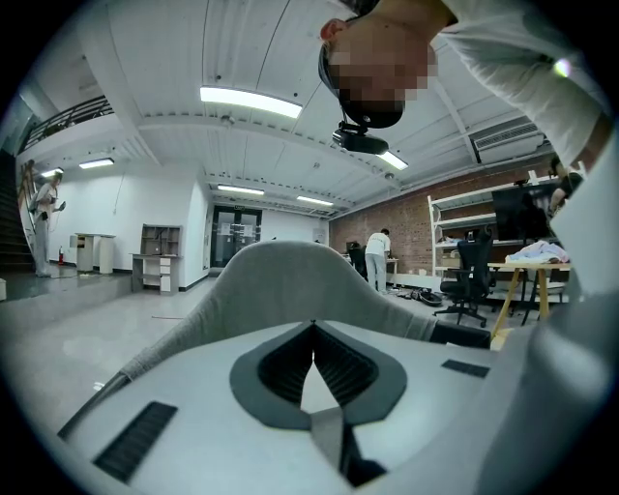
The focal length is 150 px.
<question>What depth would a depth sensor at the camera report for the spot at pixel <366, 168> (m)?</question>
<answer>2.83</answer>
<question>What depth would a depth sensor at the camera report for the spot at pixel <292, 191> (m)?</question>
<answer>4.24</answer>
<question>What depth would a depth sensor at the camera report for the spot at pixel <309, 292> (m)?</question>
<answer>0.31</answer>
